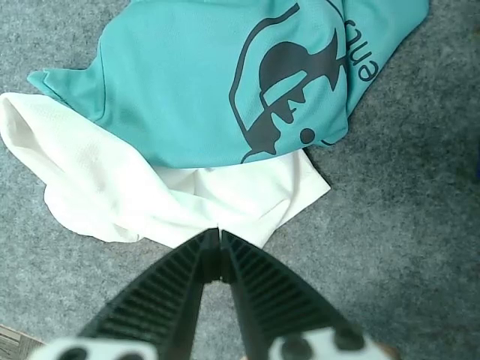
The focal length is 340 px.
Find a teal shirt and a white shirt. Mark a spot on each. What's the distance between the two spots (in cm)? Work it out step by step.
Teal shirt: at (211, 76), depth ≈ 21.7 cm
White shirt: at (113, 191), depth ≈ 20.6 cm
Gap in the image plane ≈ 9.4 cm
Depth gap = 21.7 − 20.6 = 1.1 cm
Distance = √(gap in the image plane² + depth gap²) = √(9.4² + 1.1²) = 9.5 cm
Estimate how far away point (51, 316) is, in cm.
27.8
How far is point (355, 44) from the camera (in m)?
0.219
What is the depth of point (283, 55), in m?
0.210
